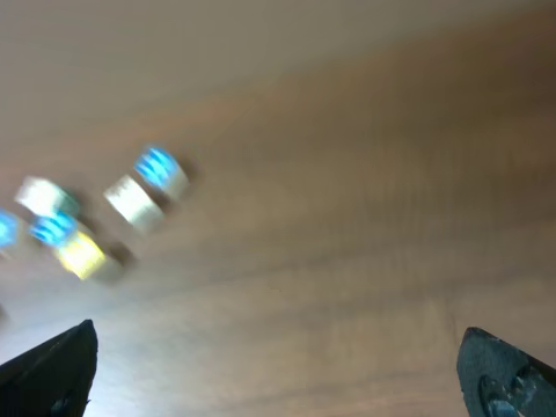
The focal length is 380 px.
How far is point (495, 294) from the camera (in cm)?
29.7
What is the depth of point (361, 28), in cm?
41.7
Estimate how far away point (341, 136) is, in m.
0.392
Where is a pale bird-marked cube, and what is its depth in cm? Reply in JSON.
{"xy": [127, 197], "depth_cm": 36.4}
